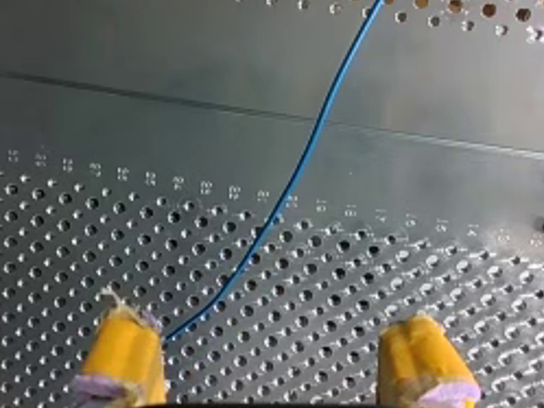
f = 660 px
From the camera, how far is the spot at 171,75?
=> Looks like 0.436 m.
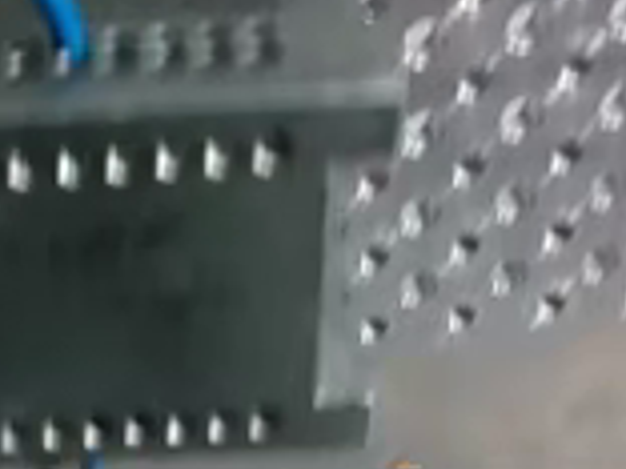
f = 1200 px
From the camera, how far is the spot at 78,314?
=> Looks like 0.126 m.
